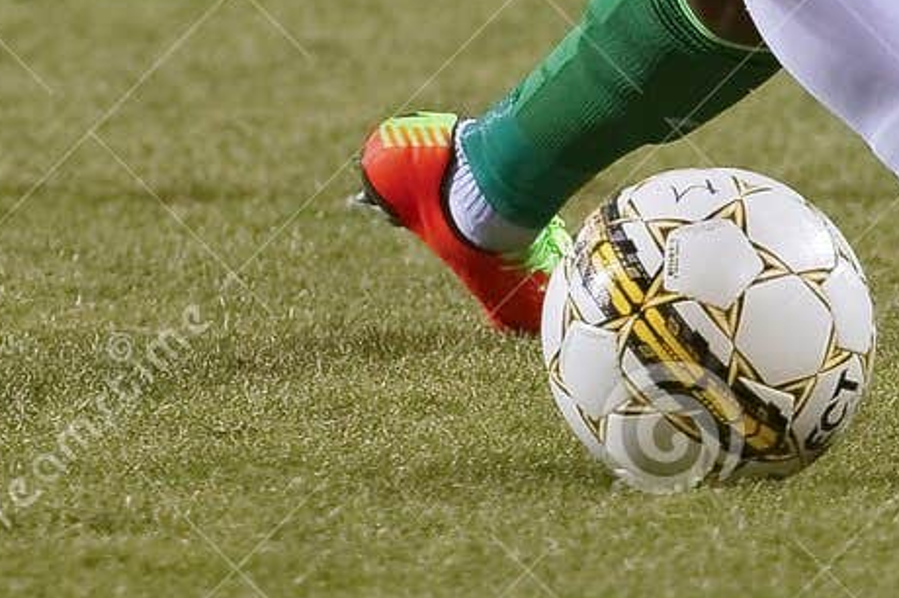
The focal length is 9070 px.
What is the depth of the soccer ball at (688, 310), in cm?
821.1
